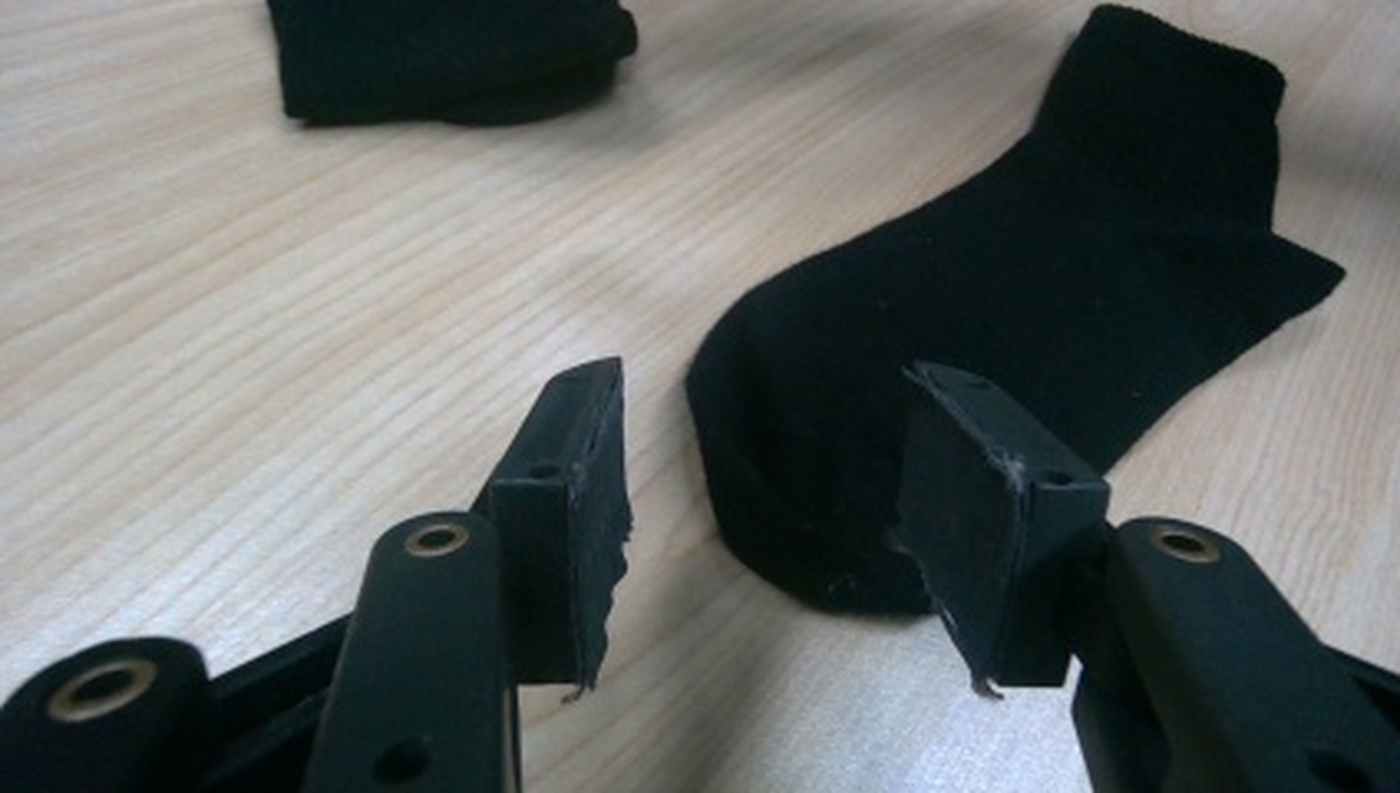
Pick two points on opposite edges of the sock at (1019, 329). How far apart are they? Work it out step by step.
Real size ≈ 8.1 cm
Opposite edges: (922, 205), (1118, 455)
Apparent size = √((1118 − 922)² + (455 − 205)²) = 318 px
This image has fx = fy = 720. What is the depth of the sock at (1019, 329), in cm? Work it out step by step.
Depth = focal length × real size / apparent size = 720 × 8.1 / 318 = 18.3 cm
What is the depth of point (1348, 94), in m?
0.274
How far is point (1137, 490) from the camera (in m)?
0.152
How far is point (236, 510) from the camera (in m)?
0.123
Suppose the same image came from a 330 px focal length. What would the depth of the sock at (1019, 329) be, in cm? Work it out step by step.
Depth = focal length × real size / apparent size = 330 × 8.1 / 318 = 8.4 cm
